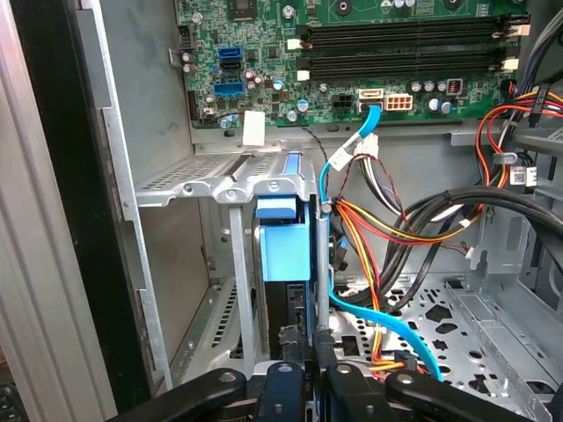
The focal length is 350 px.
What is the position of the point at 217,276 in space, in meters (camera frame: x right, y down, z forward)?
(-0.061, 0.059, 0.333)

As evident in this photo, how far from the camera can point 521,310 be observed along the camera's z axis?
0.261 meters

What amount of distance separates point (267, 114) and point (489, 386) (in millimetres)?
239

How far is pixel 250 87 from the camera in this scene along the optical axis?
0.868 feet

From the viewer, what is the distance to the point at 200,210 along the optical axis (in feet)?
1.036

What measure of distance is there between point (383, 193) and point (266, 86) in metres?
0.121

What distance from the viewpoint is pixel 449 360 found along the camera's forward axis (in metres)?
0.235

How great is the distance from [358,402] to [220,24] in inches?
10.24

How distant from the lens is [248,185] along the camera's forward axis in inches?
5.97

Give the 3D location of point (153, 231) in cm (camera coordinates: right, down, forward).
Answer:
(-8.0, 1.0, 21.8)

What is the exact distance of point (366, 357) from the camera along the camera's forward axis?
0.792 feet

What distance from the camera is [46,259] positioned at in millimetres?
347

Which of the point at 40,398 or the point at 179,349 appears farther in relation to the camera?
the point at 40,398

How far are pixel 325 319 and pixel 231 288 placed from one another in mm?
146

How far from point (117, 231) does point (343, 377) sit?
0.335ft

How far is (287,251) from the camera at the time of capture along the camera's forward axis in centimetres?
15.6

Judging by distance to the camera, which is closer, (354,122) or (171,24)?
(171,24)

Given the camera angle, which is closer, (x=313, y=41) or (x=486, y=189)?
(x=486, y=189)

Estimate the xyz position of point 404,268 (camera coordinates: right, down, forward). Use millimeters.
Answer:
(115, 50, 325)

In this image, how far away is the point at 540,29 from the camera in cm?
24.9

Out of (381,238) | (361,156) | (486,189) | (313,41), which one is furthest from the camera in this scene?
(381,238)

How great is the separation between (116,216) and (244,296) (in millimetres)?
68

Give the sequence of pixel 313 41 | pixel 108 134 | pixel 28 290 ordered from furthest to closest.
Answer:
1. pixel 28 290
2. pixel 313 41
3. pixel 108 134
